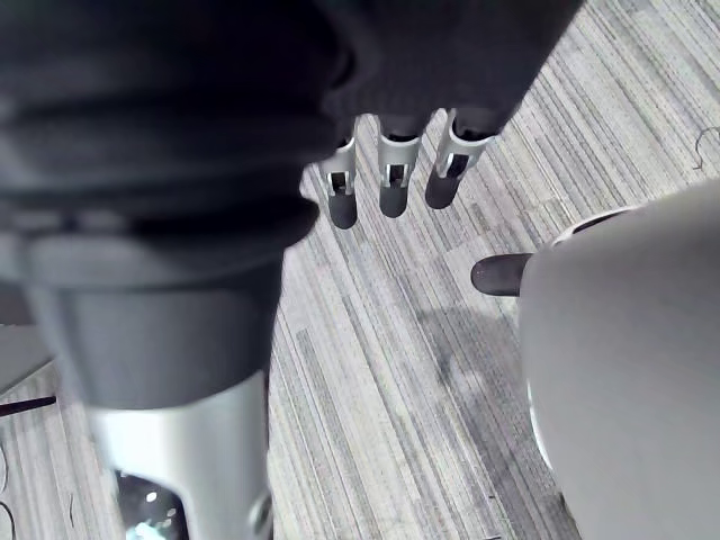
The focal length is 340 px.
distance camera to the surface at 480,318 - 22.5 in.
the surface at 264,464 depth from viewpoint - 3.5 in.
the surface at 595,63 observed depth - 21.9 in.
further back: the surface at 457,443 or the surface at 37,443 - The surface at 37,443.
